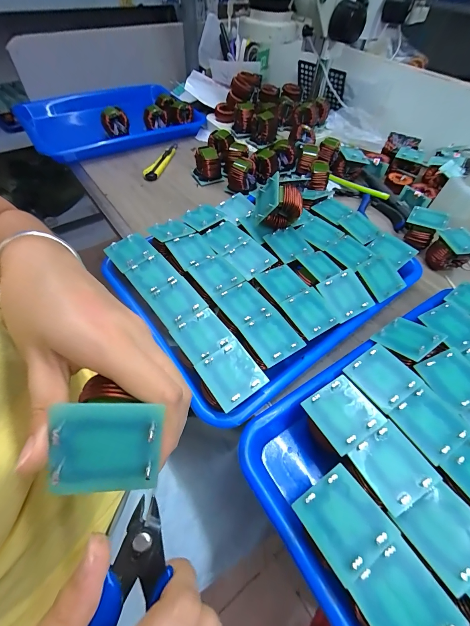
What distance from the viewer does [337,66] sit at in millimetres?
571

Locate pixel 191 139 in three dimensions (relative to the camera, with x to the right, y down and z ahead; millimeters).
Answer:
(-95, -375, 594)

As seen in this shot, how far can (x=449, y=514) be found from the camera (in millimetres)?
179

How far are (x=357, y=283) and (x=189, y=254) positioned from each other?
0.187 metres

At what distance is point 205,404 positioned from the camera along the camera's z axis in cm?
23.3

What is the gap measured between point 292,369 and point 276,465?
8.2cm

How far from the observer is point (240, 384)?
222 millimetres

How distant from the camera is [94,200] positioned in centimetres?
45.0

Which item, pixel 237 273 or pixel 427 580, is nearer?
pixel 427 580

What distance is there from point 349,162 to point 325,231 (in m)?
0.231

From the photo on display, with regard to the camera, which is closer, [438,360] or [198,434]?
[438,360]

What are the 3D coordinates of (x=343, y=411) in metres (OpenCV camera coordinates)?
(0.085, 0.078, 0.217)

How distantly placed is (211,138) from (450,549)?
60.8 cm

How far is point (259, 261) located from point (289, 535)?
24.4 cm

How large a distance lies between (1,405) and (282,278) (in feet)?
0.852

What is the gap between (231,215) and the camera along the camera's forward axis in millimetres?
359

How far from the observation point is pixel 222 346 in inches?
9.48

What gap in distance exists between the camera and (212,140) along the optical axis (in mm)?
510

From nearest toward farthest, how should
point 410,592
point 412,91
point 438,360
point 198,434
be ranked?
point 410,592 → point 438,360 → point 198,434 → point 412,91

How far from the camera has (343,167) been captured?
1.651 ft

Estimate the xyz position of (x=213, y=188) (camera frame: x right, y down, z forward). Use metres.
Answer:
(-0.038, -0.216, 0.479)

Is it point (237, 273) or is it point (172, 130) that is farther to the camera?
point (172, 130)

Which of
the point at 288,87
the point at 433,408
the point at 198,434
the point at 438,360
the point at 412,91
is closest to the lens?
the point at 433,408
